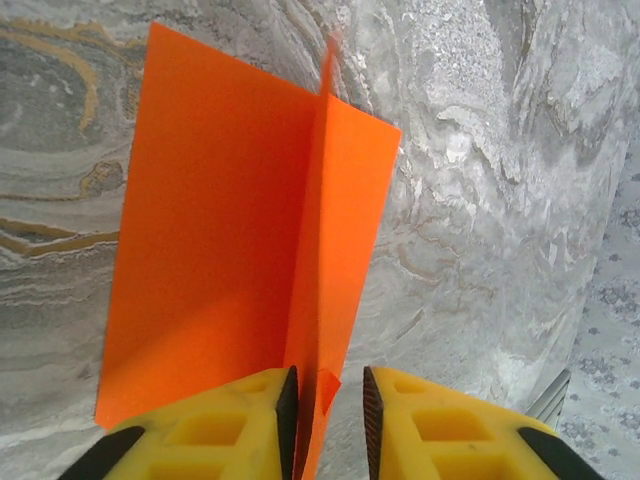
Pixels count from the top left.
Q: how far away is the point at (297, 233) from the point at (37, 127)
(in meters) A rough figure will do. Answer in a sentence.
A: Taking depth into account, the point at (37, 127) and the point at (297, 233) are 0.07 meters apart.
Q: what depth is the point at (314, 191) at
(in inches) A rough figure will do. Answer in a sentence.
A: The point at (314, 191) is at a depth of 5 inches.
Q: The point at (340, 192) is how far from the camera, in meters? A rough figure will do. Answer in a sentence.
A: The depth of the point at (340, 192) is 0.14 meters.
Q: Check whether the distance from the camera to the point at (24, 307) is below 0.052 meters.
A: nope
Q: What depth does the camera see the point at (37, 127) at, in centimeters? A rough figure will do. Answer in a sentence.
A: The point at (37, 127) has a depth from the camera of 8 centimeters.
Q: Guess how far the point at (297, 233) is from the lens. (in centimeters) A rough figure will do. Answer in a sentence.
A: The estimated depth of the point at (297, 233) from the camera is 13 centimeters.
